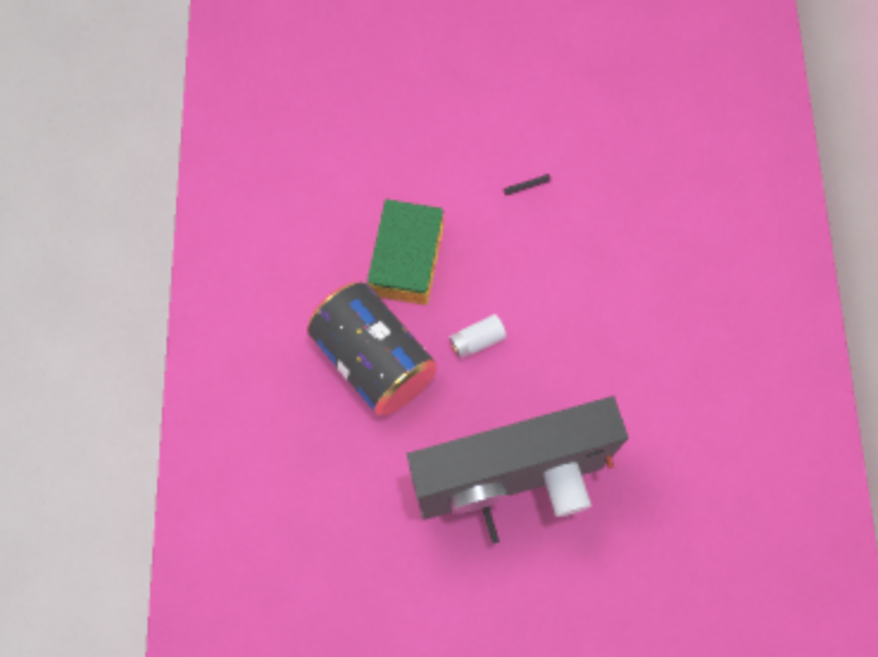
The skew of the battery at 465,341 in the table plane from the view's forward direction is 64°.
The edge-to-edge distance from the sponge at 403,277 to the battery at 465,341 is 4.4 centimetres.
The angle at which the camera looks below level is 69°.
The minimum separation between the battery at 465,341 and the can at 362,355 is 2.9 centimetres.
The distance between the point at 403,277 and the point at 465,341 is 8.6 centimetres.
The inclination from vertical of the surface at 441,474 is 89°.
